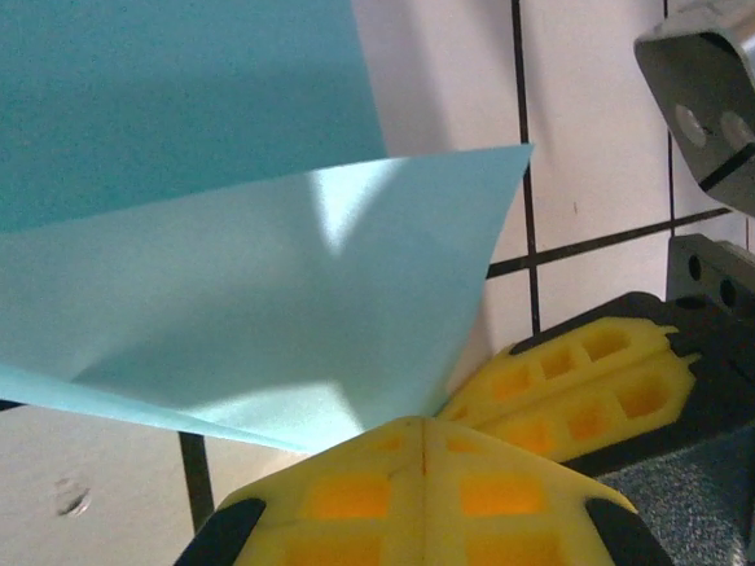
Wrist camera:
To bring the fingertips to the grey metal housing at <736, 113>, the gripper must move 54 mm right, 56 mm up and 20 mm forward.
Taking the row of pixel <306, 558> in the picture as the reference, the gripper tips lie above it.
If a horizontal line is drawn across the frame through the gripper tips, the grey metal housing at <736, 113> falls above it.
